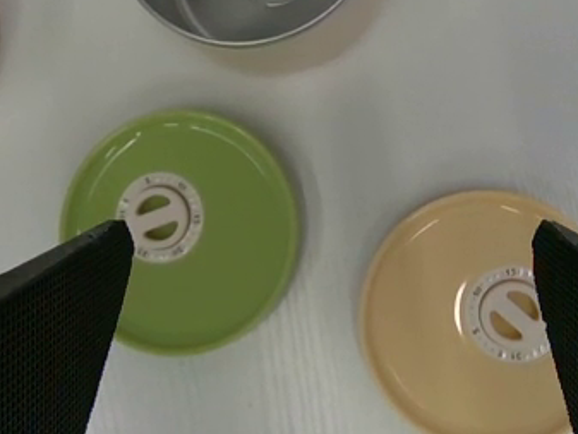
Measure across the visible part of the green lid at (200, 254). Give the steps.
Real size ≈ 11.2 cm
Edges: (127, 126), (244, 331)
Apparent size = √((244 - 127)² + (331 - 126)²) = 236 px
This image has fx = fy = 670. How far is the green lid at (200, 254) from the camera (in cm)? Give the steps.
Distance from the camera = focal length × real size / apparent size = 670 × 11.2 / 236 = 31.8 cm
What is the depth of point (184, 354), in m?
0.308
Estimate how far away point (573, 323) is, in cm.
12.5
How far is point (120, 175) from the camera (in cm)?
32.3
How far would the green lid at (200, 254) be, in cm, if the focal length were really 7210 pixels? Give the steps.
Distance from the camera = focal length × real size / apparent size = 7210 × 11.2 / 236 = 342.2 cm
